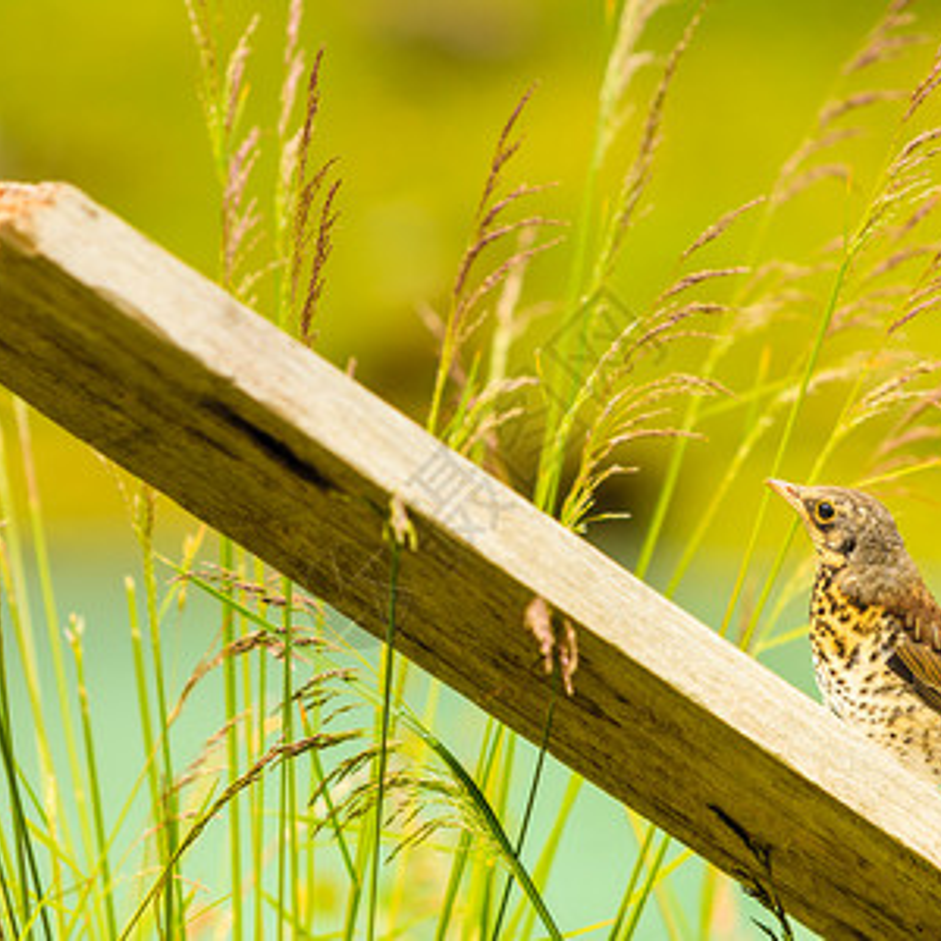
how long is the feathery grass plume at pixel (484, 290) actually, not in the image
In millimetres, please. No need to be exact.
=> 140 mm
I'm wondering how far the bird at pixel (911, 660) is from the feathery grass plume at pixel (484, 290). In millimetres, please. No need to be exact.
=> 323 mm
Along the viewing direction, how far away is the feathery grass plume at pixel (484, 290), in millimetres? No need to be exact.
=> 1084 mm
